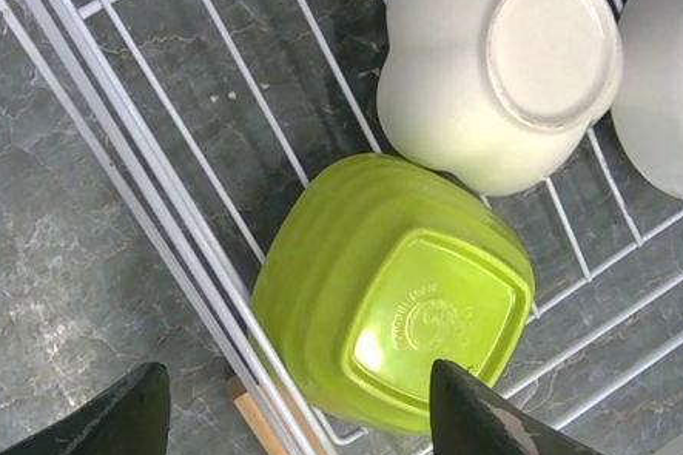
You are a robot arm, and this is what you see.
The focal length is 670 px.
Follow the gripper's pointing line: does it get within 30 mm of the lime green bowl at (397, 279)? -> nope
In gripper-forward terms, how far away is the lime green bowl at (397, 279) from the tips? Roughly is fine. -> around 60 mm
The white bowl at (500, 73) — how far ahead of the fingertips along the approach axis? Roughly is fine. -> around 113 mm
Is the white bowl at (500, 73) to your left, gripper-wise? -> nope
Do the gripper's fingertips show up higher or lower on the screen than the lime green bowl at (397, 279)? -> lower
